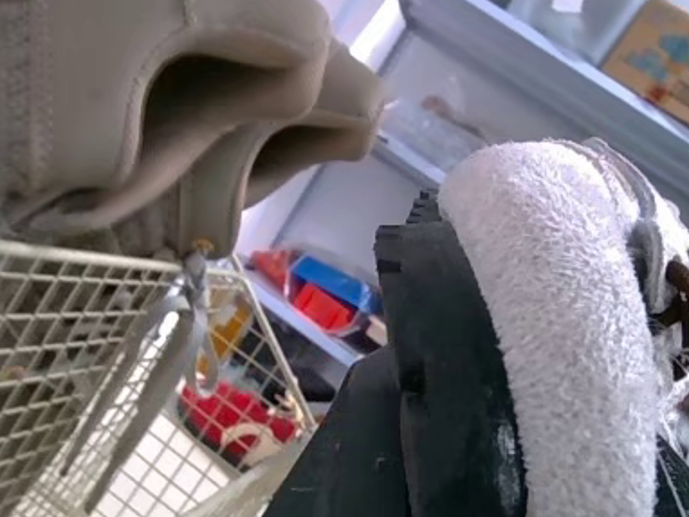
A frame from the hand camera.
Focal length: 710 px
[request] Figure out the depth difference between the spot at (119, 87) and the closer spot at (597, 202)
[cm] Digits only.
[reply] 9.3
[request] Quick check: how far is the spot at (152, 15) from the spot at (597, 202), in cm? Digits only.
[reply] 13.1
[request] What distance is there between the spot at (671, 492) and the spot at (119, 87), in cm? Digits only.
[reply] 14.3
